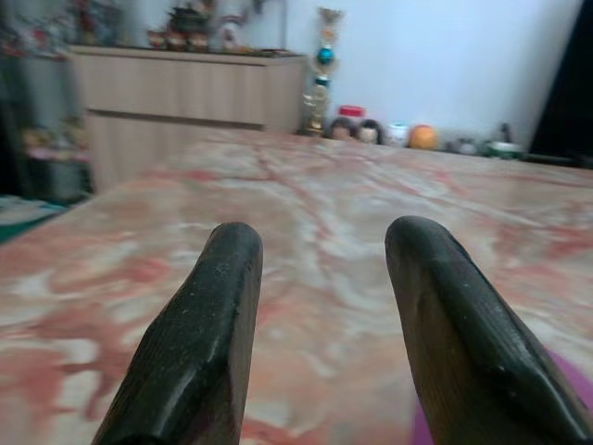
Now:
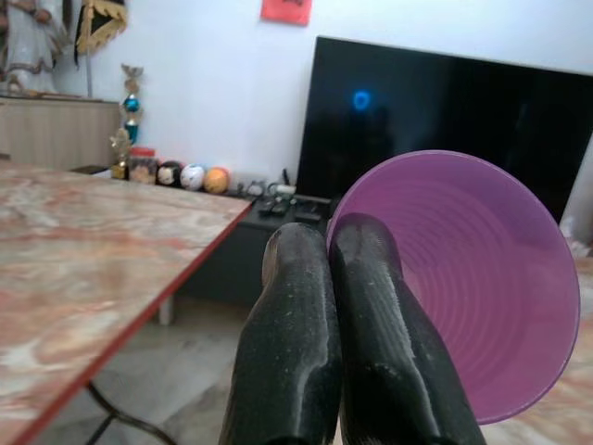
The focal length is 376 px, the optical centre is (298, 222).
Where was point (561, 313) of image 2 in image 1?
out of view
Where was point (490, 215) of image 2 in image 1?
out of view
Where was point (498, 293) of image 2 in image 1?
out of view
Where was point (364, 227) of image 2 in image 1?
on the gripper
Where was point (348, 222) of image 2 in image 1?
on the gripper
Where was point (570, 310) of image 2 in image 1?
out of view
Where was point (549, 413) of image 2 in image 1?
out of view
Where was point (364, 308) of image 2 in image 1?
on the gripper
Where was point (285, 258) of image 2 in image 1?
on the gripper
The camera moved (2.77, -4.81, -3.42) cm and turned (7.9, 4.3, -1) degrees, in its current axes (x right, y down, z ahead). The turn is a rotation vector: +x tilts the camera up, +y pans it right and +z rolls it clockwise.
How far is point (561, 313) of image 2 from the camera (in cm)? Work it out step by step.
Match in image 1: out of view, so can't triangulate
Depth ≈ 10.6 cm
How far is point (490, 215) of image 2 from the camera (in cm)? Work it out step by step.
Match in image 1: out of view, so can't triangulate
Depth ≈ 12.2 cm
